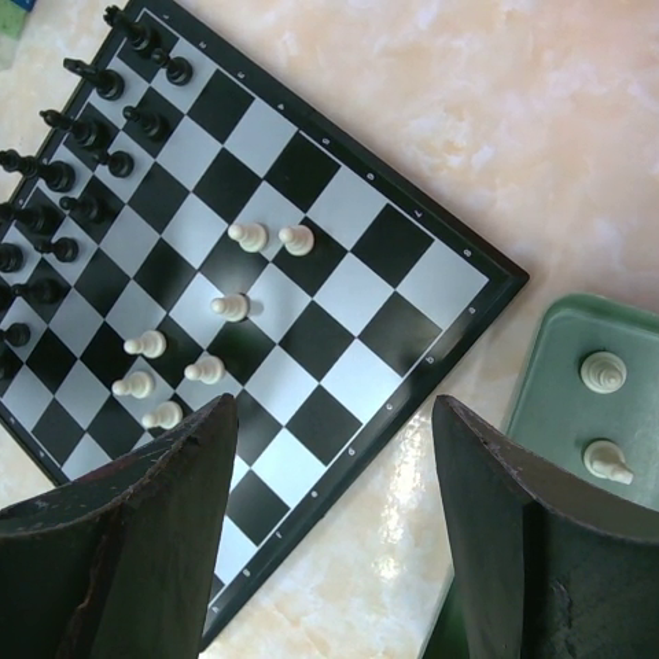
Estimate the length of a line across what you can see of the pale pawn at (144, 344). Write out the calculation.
Physical size ≈ 2.4 cm
Opposite edges: (124, 344), (166, 344)
Size in the image = 166 − 124 = 42 px
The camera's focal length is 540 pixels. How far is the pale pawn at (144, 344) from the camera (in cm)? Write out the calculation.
Distance = focal length × physical size ÷ size in the image = 540 × 2.4 ÷ 42 = 30.9 cm
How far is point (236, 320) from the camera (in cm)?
29.3
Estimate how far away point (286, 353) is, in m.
0.289
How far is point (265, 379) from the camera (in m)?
0.293
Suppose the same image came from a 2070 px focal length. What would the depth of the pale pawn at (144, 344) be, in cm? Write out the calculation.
Distance = focal length × physical size ÷ size in the image = 2070 × 2.4 ÷ 42 = 118.3 cm
